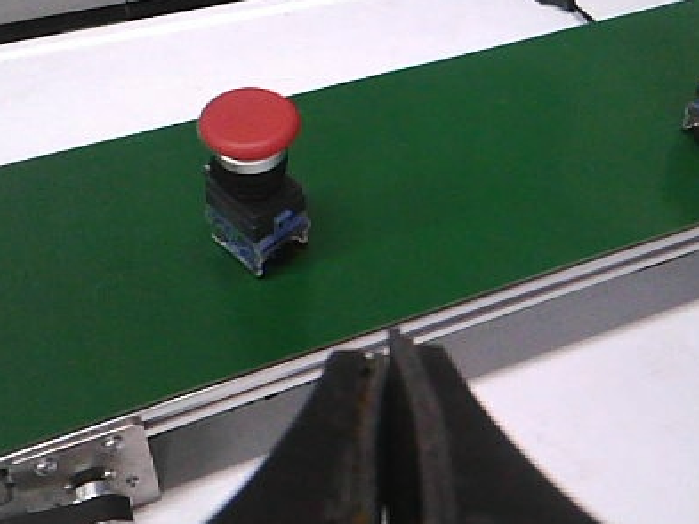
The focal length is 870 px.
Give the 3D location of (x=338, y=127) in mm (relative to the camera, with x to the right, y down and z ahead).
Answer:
(-5, -67, 431)

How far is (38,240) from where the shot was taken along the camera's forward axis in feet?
1.267

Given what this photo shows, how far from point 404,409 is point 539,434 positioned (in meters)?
0.317

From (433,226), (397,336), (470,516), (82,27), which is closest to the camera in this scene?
(470,516)

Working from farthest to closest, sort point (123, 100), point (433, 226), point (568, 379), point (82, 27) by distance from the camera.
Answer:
1. point (82, 27)
2. point (123, 100)
3. point (568, 379)
4. point (433, 226)

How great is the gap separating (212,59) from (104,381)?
0.929 feet

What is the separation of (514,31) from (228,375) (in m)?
0.356

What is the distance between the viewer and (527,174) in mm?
411

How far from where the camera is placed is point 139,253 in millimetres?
382

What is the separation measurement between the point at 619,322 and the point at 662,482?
0.084m

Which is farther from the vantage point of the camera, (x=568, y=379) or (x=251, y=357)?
(x=568, y=379)

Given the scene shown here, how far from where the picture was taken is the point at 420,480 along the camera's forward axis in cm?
8.8

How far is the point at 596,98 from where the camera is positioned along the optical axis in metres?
0.444

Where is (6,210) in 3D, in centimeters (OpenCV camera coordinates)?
(-15.3, -2.3, 39.6)

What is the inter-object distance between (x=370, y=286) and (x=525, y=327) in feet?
0.349

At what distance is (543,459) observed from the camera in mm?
398

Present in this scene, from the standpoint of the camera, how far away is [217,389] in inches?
13.66

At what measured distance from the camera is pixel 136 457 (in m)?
0.353

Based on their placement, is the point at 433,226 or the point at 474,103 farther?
the point at 474,103

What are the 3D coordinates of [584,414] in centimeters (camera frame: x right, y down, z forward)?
(11.0, 7.1, 41.1)

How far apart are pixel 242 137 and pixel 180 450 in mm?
157

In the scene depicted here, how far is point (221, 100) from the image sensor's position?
326 mm

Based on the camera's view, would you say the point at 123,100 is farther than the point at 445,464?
Yes
